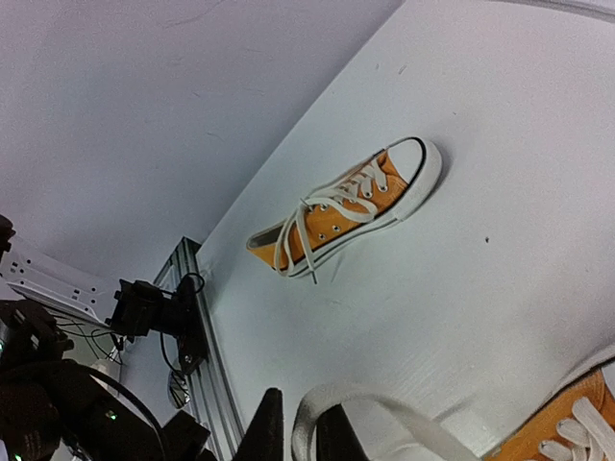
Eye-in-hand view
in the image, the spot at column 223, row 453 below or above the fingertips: below
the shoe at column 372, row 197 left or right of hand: right
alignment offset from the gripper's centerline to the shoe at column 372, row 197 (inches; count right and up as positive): 2.9, -1.2
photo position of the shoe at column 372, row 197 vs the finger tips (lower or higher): higher
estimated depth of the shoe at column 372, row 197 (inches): 13.2
